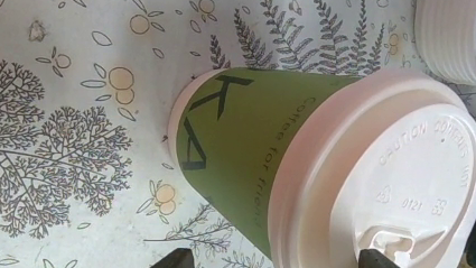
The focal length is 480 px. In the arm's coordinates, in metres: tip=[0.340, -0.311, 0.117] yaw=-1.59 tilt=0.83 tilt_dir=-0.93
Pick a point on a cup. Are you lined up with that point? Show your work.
Cup: pixel (334, 182)
Going straight down, the gripper lands at: (277, 253)
Error right in the image ≈ 0.007 m
Error up in the image ≈ 0.026 m
Image right, in the arm's axes = (cos(yaw), sin(yaw)) = (cos(-1.59), sin(-1.59)) = (-0.019, -1.000)
Image up, in the arm's axes = (-sin(yaw), cos(yaw)) = (1.000, -0.019)
Move = error right × image right + error up × image up = 0.007 × (-0.019, -1.000) + 0.026 × (1.000, -0.019) = (0.026, -0.007) m
New position = tip + move = (0.340, -0.311) + (0.026, -0.007) = (0.366, -0.318) m
Distance to move = √(0.026² + (-0.007)²) = 0.027 m
Lined up (within 0.02 m)? 0.027 ≥ 0.02, so no
